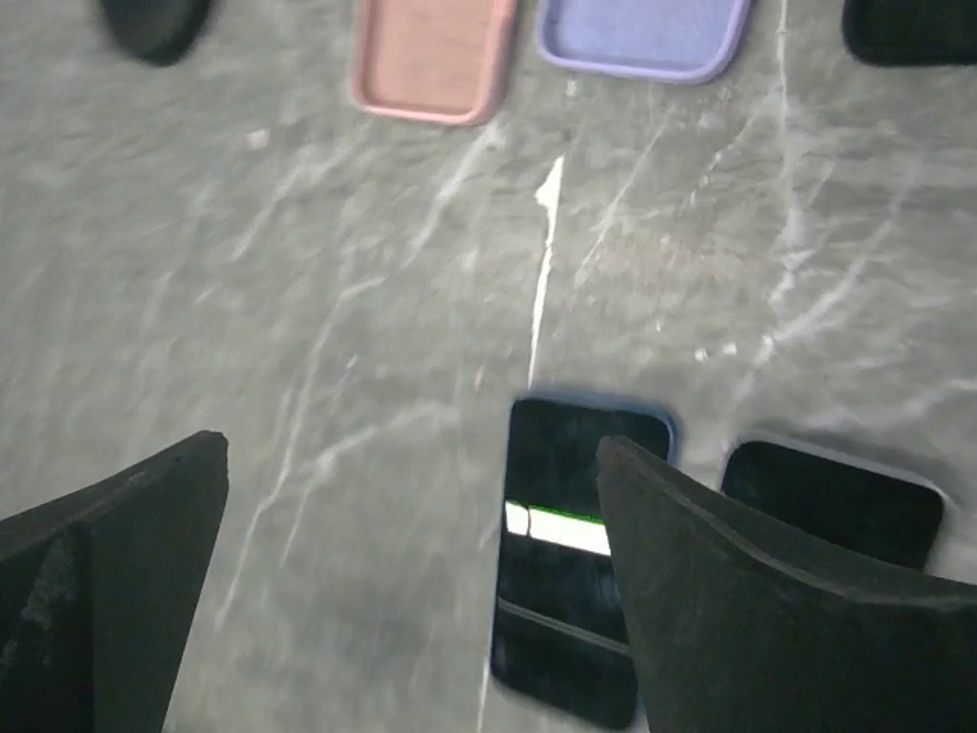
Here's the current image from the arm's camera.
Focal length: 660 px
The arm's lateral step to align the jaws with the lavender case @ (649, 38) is eighty-six millimetres right.
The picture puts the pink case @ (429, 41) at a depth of two hundred ninety-nine millimetres.
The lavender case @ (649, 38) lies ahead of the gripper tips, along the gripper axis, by one hundred seventy-one millimetres.
